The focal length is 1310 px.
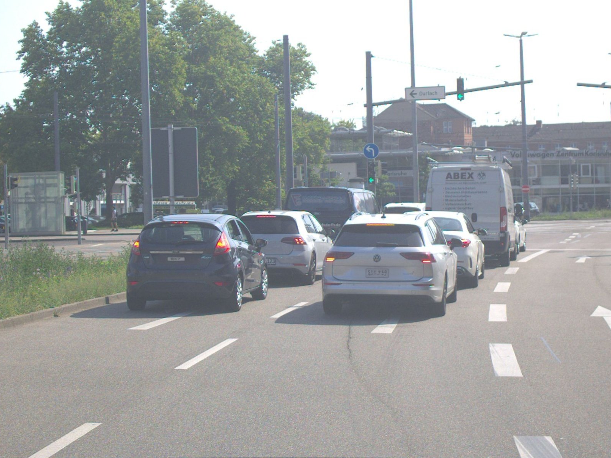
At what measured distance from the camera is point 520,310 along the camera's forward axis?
1971 cm

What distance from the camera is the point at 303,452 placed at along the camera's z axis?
816cm

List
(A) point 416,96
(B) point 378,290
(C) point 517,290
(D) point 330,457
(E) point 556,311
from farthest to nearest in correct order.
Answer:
(A) point 416,96
(C) point 517,290
(E) point 556,311
(B) point 378,290
(D) point 330,457

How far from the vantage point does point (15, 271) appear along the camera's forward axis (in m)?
20.8

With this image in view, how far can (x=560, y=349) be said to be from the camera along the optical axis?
567 inches

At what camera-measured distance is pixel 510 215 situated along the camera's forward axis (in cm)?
3205

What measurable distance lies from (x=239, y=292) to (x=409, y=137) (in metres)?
30.9

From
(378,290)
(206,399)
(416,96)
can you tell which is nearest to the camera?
(206,399)

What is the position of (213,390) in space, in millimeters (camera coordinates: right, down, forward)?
(-776, 1356, 11034)

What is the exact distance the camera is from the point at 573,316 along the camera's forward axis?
62.2ft

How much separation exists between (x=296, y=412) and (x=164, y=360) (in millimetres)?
3388

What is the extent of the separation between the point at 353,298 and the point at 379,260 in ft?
2.10

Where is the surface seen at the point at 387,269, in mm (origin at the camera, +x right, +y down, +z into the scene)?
(1105, 536, 17575)

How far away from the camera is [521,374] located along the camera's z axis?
12225 mm

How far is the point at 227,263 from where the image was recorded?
18825mm

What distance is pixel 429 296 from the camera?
17632 mm

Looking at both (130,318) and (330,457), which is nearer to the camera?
(330,457)

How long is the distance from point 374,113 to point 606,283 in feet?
77.8

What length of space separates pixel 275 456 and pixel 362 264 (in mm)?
9820

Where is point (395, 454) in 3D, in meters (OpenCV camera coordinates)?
(0.57, 1.41, 8.25)

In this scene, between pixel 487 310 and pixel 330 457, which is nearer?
pixel 330 457

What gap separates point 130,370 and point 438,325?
19.8ft
